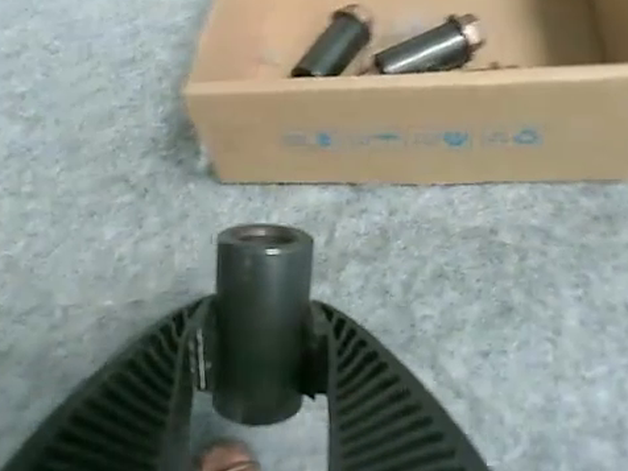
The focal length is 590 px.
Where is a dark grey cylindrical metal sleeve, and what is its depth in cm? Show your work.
Position in the image: (335, 49)
Opposite edges: (320, 37), (351, 60)
Span in pixels = √((351 - 320)² + (60 - 37)²) = 39 px
Actual span ≈ 1.7 cm
Distance = focal length · actual span / span in pixels = 590 · 1.7 / 39 = 25.7 cm
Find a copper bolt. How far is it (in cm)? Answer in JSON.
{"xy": [227, 466], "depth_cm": 16.3}
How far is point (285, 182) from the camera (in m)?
0.229
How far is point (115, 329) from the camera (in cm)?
20.7
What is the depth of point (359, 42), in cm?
25.3
